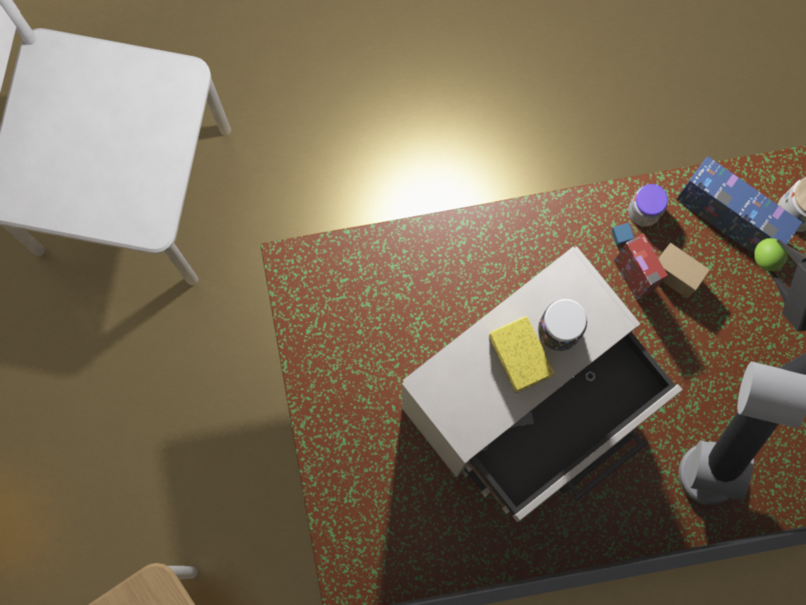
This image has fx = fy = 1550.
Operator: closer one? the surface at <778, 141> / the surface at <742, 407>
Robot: surface at <742, 407>
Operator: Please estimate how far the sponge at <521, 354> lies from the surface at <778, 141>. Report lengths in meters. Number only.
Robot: 1.47
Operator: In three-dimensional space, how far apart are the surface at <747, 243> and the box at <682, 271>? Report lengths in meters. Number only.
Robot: 0.17
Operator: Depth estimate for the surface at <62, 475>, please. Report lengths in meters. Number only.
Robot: 3.67
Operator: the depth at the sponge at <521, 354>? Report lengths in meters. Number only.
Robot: 2.62
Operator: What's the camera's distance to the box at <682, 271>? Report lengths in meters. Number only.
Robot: 3.01
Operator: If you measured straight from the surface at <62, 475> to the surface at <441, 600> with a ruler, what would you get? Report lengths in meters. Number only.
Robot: 1.38
